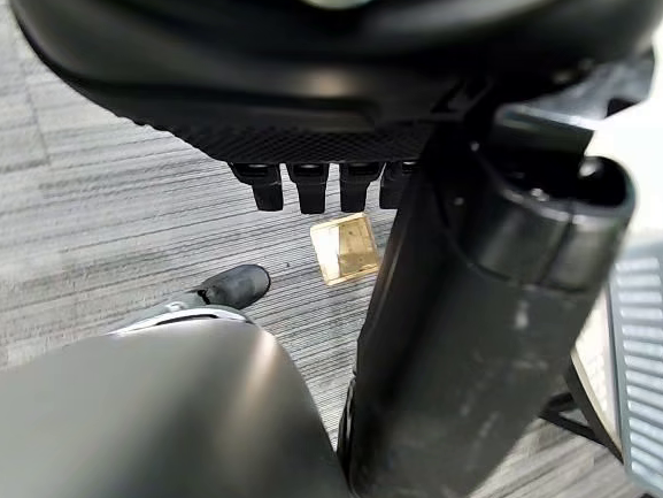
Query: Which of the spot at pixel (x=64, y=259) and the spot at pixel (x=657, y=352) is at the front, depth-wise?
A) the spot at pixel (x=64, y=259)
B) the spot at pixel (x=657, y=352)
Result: B) the spot at pixel (x=657, y=352)
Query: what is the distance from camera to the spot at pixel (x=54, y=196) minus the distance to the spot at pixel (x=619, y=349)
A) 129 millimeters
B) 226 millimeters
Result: B) 226 millimeters
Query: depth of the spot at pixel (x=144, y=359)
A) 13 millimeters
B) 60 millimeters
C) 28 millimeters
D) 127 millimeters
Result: D) 127 millimeters
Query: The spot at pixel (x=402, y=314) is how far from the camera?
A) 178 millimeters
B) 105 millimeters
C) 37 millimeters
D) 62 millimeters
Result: D) 62 millimeters
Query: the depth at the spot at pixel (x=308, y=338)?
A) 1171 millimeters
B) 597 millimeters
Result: B) 597 millimeters
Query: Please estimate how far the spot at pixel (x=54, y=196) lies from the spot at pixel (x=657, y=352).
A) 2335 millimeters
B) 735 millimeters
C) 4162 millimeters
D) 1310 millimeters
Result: B) 735 millimeters
